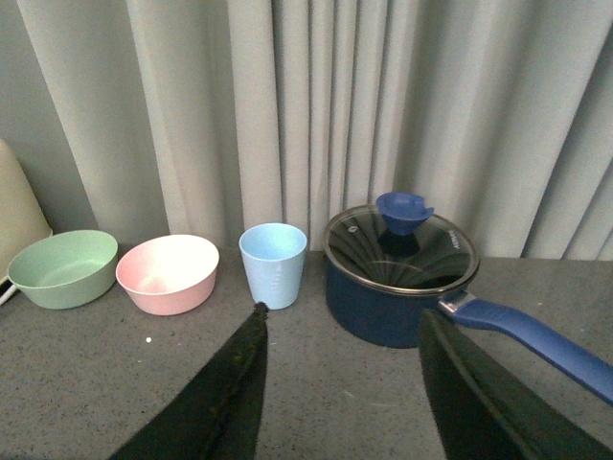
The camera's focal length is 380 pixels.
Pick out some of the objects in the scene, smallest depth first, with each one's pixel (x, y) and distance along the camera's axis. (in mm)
light blue cup: [273, 255]; 482 mm
cream kettle: [23, 222]; 485 mm
pink bowl: [171, 274]; 506 mm
green bowl: [73, 268]; 514 mm

